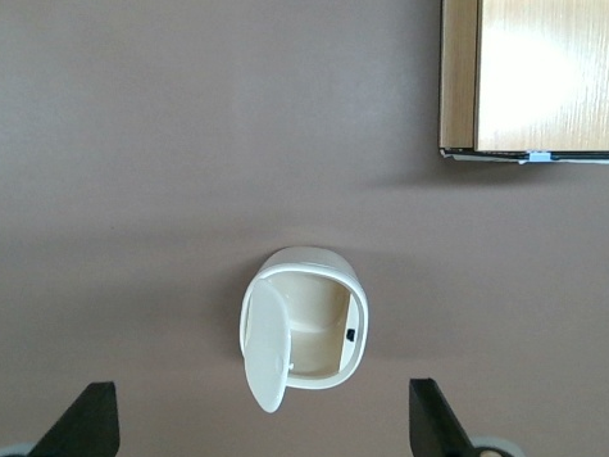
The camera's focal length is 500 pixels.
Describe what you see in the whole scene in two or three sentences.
A white rounded container with its lid swung open sits on a plain greyish-brown surface, and its inside looks empty. Part of a light wood-coloured piece with a dark lower edge is in the top right corner. The black tips of my gripper show at the bottom left and bottom right.
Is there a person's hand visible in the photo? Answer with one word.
No
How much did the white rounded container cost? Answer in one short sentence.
I can't tell its price from the photo.
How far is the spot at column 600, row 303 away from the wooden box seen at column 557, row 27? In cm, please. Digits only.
37.4
